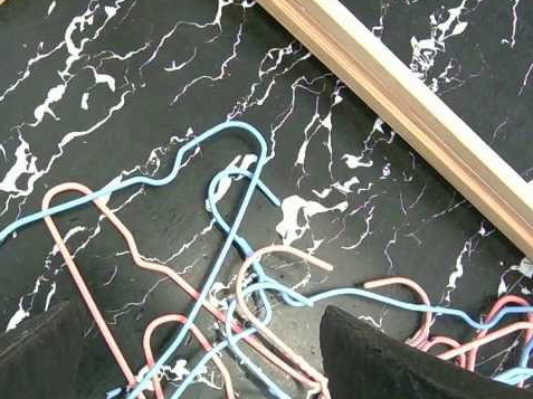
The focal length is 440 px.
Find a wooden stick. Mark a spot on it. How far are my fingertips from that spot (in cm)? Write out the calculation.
Where the fingertips would meet: at (199, 316), depth ≈ 14.9 cm
Wooden stick: at (315, 17), depth ≈ 29.8 cm
Forward = object depth − fingertip depth = 29.8 − 14.9 = 14.9 cm
Right of the fingertips ≈ 7.8 cm
Down from the fingertips ≈ -18.5 cm
Total distance = √(forward² + right² + down²) = √(14.9² + 7.8² + (-18.5)²) = 25.0 cm
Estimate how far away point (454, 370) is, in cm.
8.9
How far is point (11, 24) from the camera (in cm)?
29.3
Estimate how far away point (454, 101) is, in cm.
33.5
